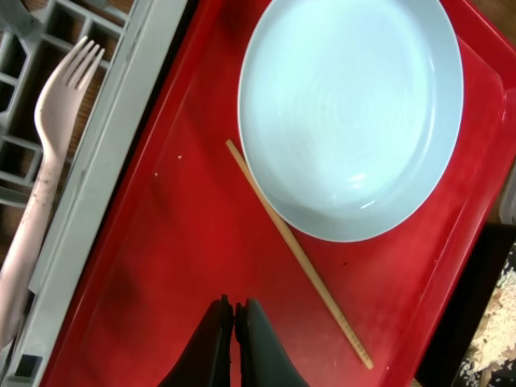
The axial distance from the jaws to the matte off-white plastic fork is 7 cm.
